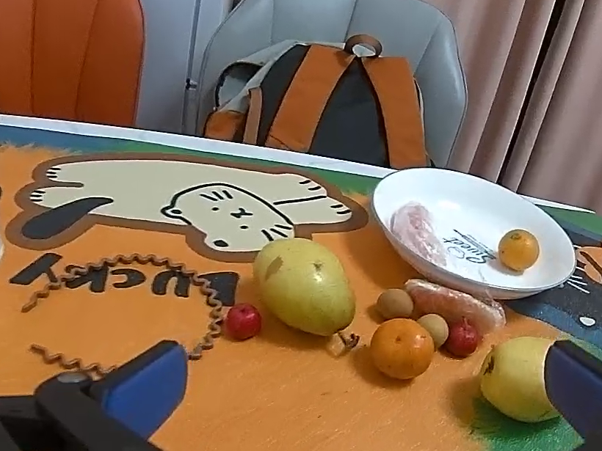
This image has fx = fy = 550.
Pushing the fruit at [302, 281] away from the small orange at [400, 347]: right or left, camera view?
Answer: Left.
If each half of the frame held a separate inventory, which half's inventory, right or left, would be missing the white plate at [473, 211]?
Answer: Left.
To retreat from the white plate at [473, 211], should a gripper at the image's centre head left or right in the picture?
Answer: Left.
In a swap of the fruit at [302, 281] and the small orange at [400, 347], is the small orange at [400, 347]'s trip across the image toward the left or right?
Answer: Left.
